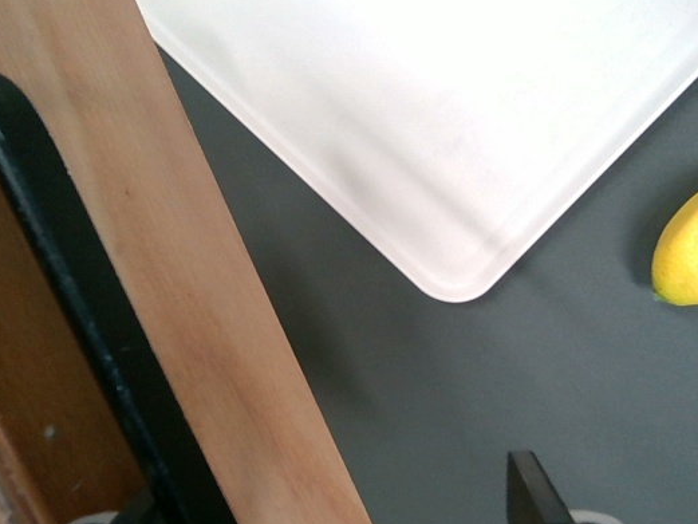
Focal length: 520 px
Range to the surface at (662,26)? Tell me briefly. The depth of the surface at (662,26) is 10.8 inches.
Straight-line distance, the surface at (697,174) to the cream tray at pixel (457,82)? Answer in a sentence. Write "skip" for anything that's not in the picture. The straight-line distance between the surface at (697,174) and the cream tray at pixel (457,82) is 5.9 inches.
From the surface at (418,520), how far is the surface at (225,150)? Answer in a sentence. The distance of the surface at (418,520) from the surface at (225,150) is about 13.3 inches.
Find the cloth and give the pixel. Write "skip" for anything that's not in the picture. skip
